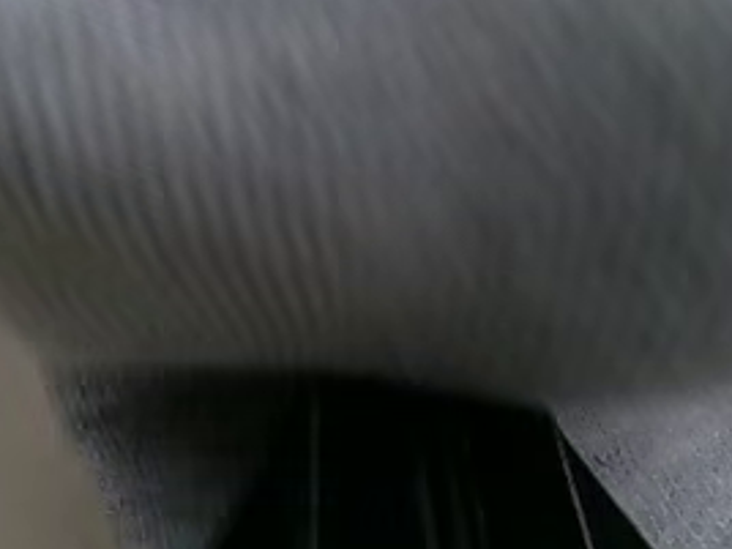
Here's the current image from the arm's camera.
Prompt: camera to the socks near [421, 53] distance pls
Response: Estimated at 2.1 inches.

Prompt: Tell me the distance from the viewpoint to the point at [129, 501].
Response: Its depth is about 3.3 inches.

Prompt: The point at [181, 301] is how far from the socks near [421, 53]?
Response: It's about 0.8 inches.

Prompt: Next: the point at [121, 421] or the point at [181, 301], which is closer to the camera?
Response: That would be the point at [181, 301].

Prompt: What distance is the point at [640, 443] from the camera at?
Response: Roughly 3.6 inches.

